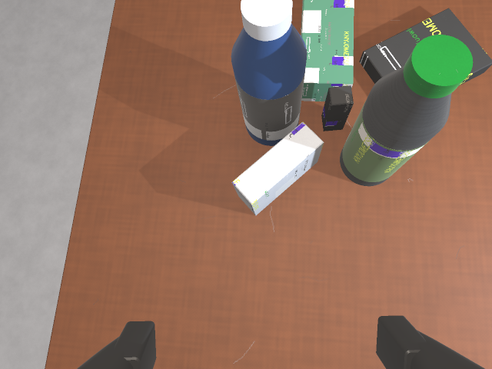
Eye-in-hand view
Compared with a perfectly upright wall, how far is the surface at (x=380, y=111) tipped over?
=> 21 degrees
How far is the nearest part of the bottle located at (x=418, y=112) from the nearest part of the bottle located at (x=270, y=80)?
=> 1.9 in
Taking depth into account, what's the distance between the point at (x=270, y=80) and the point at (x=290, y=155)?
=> 2.9 in
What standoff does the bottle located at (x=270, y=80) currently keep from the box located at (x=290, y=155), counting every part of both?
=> 0.4 in
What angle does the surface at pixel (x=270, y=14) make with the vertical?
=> 90 degrees
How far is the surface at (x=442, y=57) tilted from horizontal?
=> 0 degrees
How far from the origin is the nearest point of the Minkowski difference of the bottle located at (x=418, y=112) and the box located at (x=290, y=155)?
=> 0.8 in
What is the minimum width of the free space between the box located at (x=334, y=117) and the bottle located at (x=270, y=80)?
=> 0.9 in
